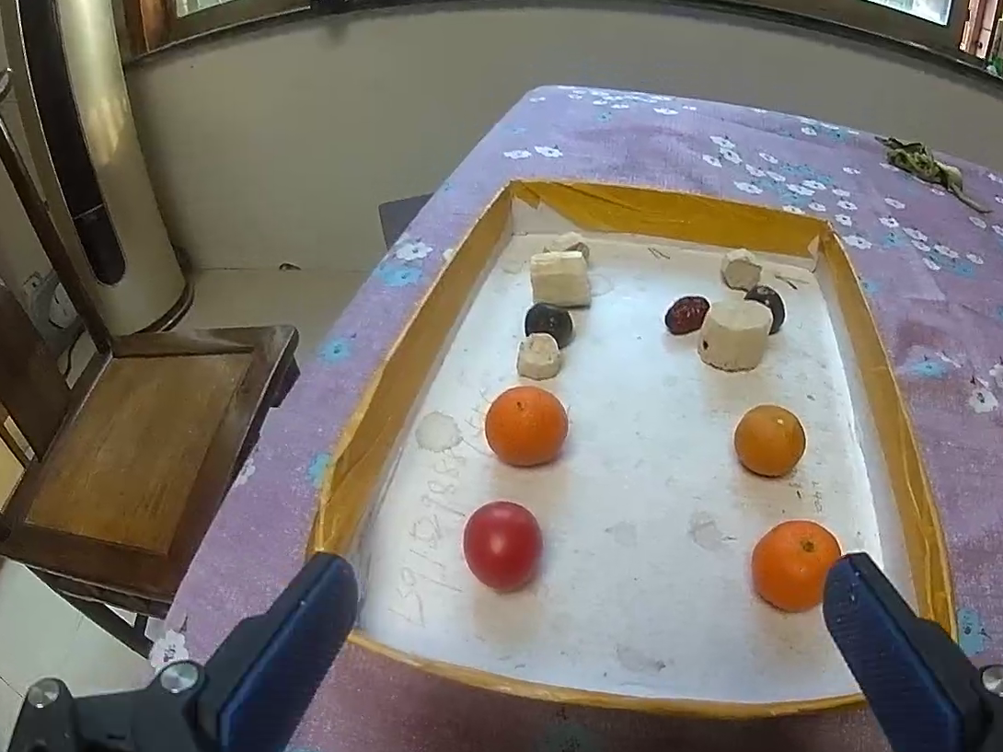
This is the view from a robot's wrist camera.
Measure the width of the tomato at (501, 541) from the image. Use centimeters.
2.8 centimeters

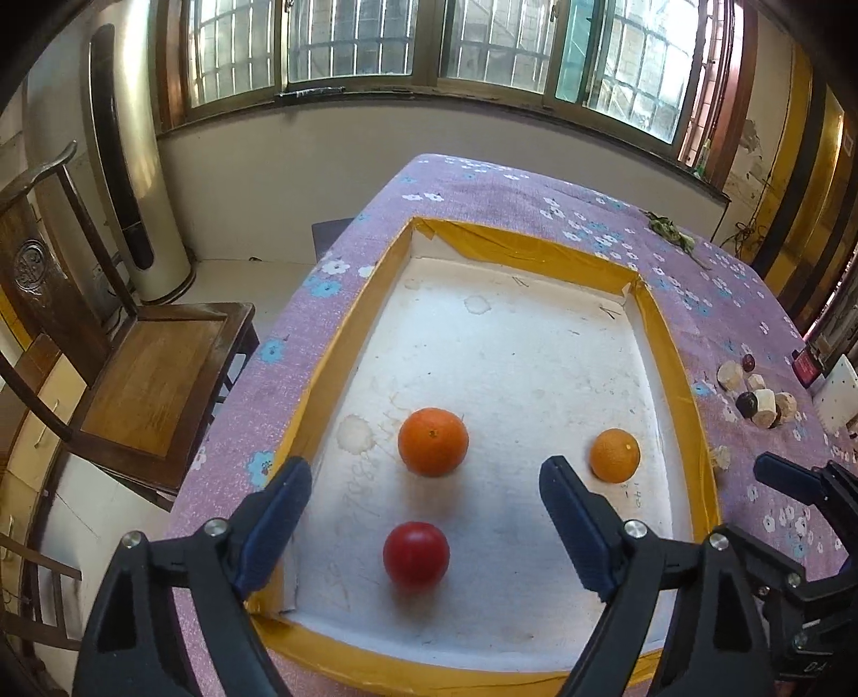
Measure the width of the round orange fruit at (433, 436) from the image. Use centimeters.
3.5 centimeters

